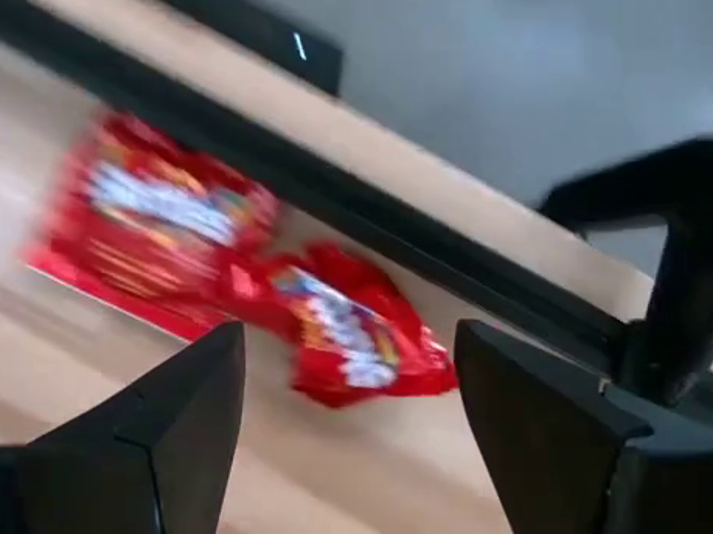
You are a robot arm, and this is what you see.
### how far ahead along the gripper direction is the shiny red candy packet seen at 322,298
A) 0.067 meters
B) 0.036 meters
A

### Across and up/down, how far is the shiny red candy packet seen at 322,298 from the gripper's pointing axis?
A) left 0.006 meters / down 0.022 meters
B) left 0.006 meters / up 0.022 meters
A

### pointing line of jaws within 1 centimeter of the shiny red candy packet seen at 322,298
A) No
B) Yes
A

